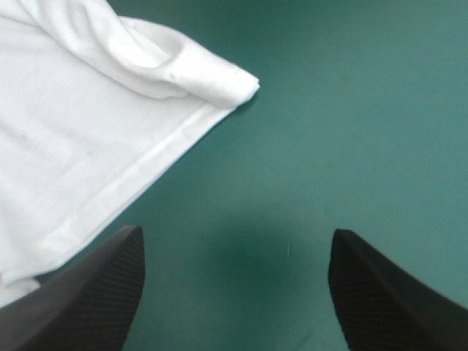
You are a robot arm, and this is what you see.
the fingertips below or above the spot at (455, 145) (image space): Below.
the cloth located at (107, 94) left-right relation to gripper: Left.
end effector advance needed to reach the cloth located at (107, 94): 17.4 cm.
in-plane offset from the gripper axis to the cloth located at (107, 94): 9.8 cm to the left / 2.1 cm up.
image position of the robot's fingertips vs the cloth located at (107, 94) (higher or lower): Lower.
